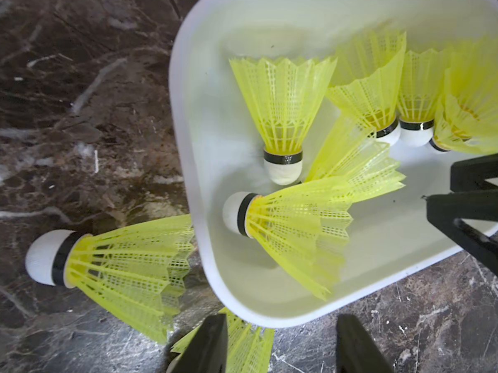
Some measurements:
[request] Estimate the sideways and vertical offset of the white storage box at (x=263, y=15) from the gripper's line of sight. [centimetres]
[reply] 0.9 centimeters left / 9.0 centimeters up
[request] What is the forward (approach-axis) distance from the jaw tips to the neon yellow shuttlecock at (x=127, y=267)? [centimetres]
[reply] 3.7 centimeters
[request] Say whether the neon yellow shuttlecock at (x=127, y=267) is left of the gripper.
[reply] yes
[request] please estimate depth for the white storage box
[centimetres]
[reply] 14.6 centimeters
